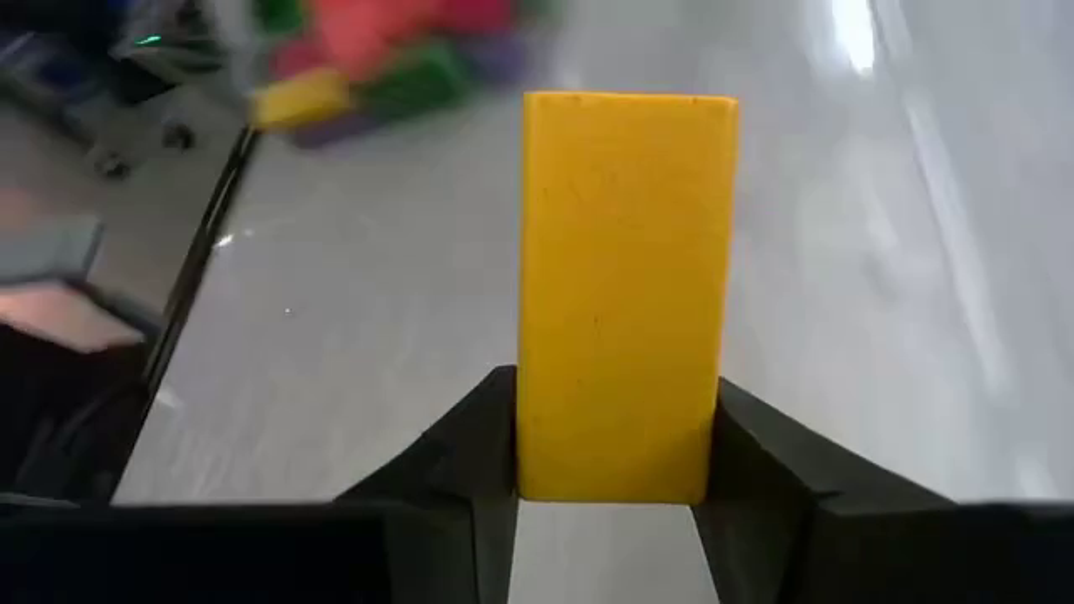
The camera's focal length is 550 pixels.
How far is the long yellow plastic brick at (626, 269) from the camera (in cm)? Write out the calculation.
Real size: about 5.8 cm
Endpoints: (620, 501), (631, 94)
Size in the image = sqrt((631 - 620)^2 + (501 - 94)^2) = 407 px
Depth = focal length * real size / size in the image = 550 * 5.8 / 407 = 7.8 cm
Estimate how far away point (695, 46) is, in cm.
26.6
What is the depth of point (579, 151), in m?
0.073
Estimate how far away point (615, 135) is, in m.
0.072
